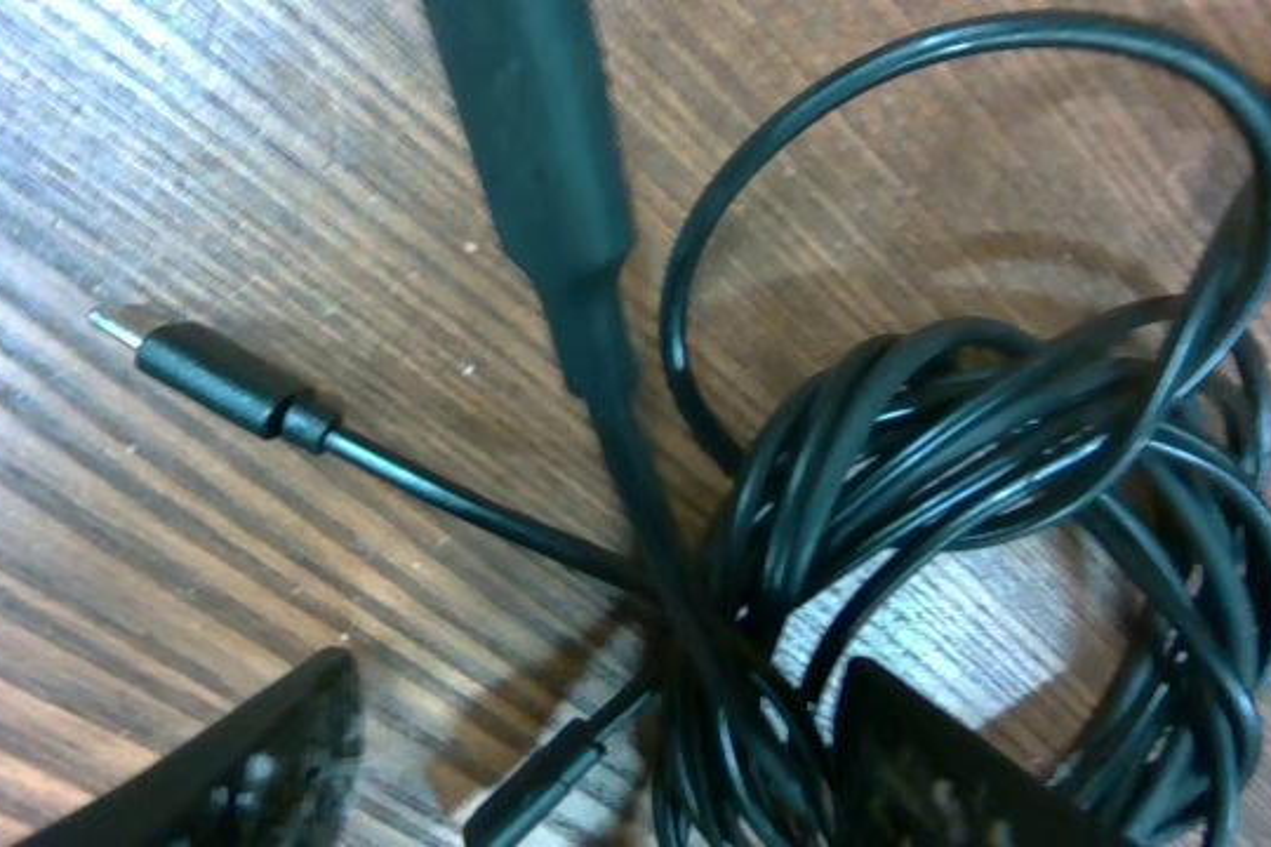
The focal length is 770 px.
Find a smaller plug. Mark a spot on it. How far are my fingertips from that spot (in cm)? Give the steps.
Where the fingertips would meet: pixel (598, 694), depth ~ 9.5 cm
Smaller plug: pixel (189, 354), depth ~ 8.2 cm
Forward = object depth - fingertip depth = 8.2 - 9.5 = -1.3 cm
Right of the fingertips ~ -4.4 cm
Down from the fingertips ~ -4.1 cm
Total distance = sqrt(forward**2 + right**2 + down**2) = sqrt((-1.3)**2 + (-4.4)**2 + (-4.1)**2) = 6.2 cm
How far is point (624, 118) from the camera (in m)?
0.10
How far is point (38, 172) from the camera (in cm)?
8.4
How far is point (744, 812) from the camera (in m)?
0.10
